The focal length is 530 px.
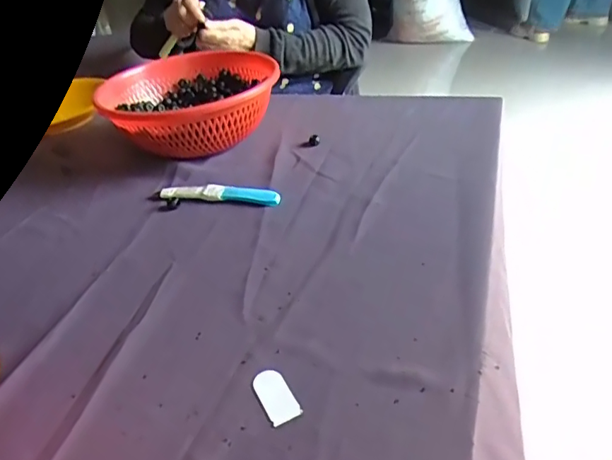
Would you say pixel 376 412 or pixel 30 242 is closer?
pixel 376 412

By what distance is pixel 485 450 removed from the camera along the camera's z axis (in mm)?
354

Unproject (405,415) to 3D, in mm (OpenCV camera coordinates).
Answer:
(70, 131, 371)

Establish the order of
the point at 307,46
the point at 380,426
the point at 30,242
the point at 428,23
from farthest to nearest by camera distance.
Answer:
the point at 428,23, the point at 307,46, the point at 30,242, the point at 380,426

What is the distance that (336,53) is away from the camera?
38.66 inches

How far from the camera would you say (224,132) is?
2.294 ft

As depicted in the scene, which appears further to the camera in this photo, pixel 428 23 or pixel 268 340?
pixel 428 23

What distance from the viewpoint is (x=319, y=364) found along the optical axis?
0.415 meters

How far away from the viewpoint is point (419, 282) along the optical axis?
1.590 feet

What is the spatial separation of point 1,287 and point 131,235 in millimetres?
142

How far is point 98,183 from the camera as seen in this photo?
71.4cm

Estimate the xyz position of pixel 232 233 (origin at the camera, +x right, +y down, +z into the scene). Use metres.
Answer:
(-0.080, 0.004, 0.567)

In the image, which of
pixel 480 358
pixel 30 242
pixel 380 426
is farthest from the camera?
pixel 30 242

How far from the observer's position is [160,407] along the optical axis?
397 millimetres

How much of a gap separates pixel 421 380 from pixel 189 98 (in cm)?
60.0

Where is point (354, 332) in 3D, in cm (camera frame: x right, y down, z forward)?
(4.0, 8.6, 43.7)

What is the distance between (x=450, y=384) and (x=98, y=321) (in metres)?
0.314

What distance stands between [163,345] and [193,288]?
0.069 meters

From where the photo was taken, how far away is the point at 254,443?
0.364 m

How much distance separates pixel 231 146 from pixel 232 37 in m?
0.270

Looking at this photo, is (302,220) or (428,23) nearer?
(302,220)

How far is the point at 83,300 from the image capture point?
514 millimetres

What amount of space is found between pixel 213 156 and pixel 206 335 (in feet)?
1.134
